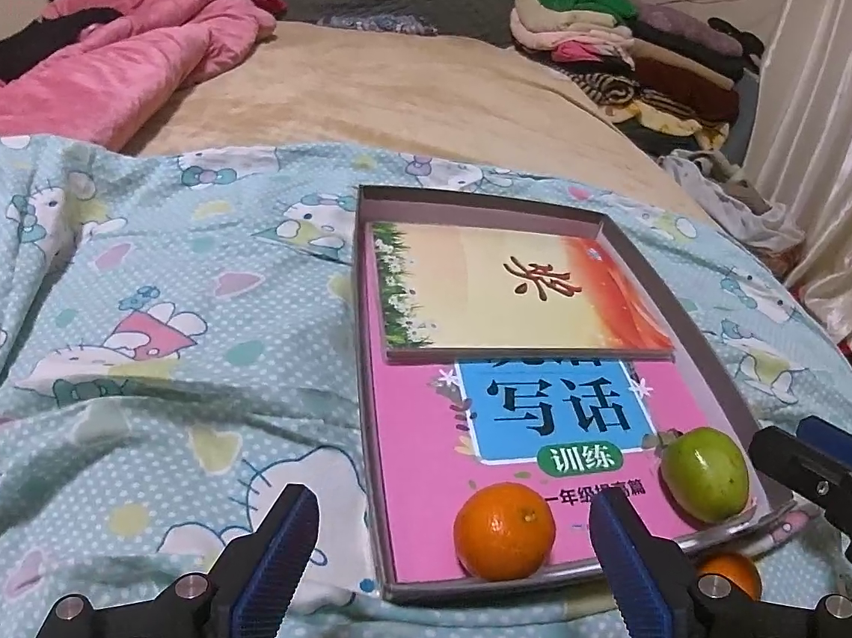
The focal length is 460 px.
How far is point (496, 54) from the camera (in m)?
1.21
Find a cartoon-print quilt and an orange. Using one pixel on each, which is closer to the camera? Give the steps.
Cartoon-print quilt: at (116, 348), depth ≈ 20.6 cm
Orange: at (506, 523), depth ≈ 16.5 cm
Compare the depths: 16.5 < 20.6
Answer: orange
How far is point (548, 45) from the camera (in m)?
1.29
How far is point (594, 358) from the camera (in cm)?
29.1
